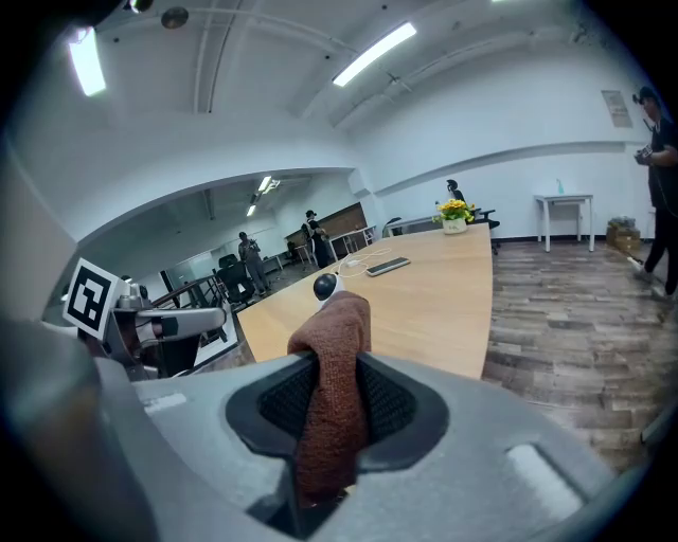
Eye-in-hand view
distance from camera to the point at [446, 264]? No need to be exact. 0.4 m
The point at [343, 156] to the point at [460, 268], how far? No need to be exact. 3.6 m
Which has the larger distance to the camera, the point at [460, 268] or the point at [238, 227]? the point at [238, 227]
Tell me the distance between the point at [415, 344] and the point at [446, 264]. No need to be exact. 0.3 m
